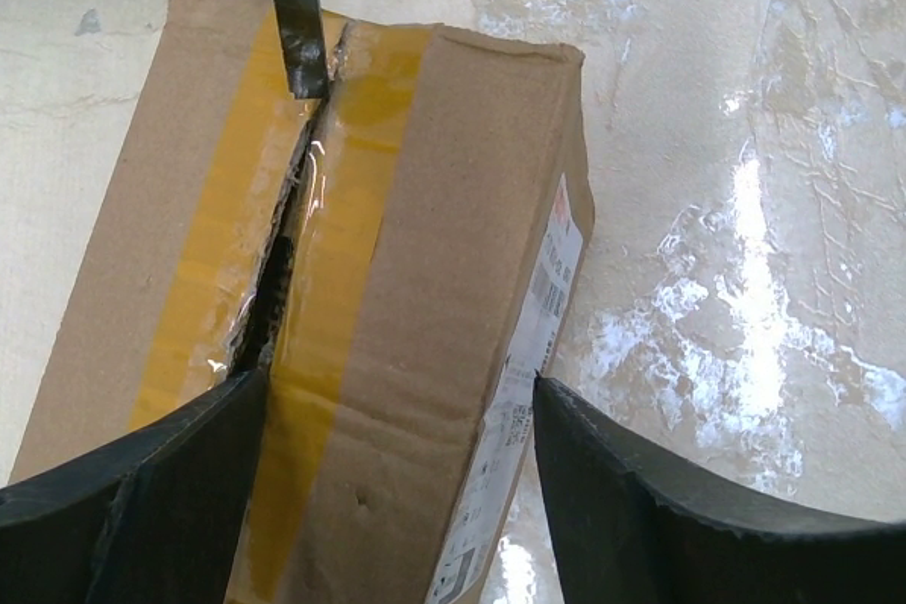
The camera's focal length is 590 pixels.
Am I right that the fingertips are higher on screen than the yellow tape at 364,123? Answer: no
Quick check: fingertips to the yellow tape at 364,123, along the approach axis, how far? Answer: 4.2 centimeters
